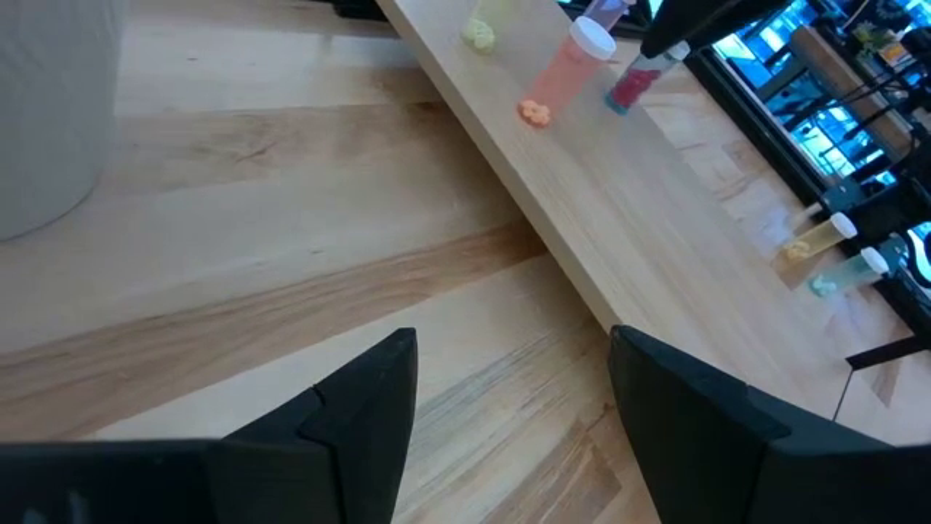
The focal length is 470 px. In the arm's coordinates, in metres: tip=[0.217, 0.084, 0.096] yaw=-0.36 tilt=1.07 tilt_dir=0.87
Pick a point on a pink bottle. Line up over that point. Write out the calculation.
Pink bottle: at (589, 45)
Where the gripper would land: (353, 455)
Offset right in the image ≈ 0.063 m
Offset up in the image ≈ 0.193 m
Image right, in the arm's axes = (cos(yaw), sin(yaw)) = (cos(-0.36), sin(-0.36)) = (0.936, -0.352)
Image up, in the arm's axes = (-sin(yaw), cos(yaw)) = (0.352, 0.936)
Move = offset right × image right + offset up × image up = 0.063 × (0.936, -0.352) + 0.193 × (0.352, 0.936) = (0.127, 0.158) m
New position = tip + move = (0.217, 0.084) + (0.127, 0.158) = (0.344, 0.242) m
Distance to move = √(0.127² + 0.158²) = 0.203 m
Already lined up (within 0.02 m)? 0.203 ≥ 0.02, so no
